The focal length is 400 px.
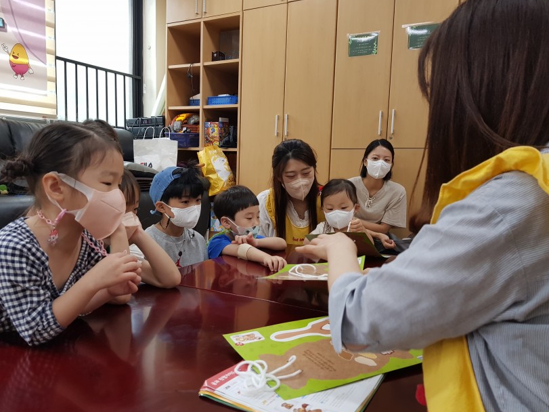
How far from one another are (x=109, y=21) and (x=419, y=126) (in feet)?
11.0

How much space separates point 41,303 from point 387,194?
2210 millimetres

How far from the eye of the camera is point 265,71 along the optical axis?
341 cm

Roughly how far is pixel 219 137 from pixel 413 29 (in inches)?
72.4

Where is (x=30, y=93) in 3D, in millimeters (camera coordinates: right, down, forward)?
(-2109, -975, 3489)

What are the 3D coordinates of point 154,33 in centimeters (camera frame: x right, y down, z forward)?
(-131, -189, 443)

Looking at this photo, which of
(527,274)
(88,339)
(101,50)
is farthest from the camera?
(101,50)

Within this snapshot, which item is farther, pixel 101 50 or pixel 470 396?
pixel 101 50

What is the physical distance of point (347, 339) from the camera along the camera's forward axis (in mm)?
510

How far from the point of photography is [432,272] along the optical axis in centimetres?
43

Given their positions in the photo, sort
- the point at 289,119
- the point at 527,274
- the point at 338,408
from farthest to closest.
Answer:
the point at 289,119 → the point at 338,408 → the point at 527,274

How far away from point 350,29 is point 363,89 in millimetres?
467

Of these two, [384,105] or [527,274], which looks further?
[384,105]

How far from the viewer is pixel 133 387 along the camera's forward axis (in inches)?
20.7

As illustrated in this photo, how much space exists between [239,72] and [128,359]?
3206 millimetres

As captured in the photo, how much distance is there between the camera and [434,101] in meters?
0.56

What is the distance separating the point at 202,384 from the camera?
1.77 ft

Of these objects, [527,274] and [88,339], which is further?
[88,339]

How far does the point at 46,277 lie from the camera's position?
77 cm

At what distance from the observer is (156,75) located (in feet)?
14.7

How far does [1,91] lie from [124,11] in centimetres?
171

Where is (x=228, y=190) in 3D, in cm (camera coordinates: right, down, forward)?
(-19, -6, 171)

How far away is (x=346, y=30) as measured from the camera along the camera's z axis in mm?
3036
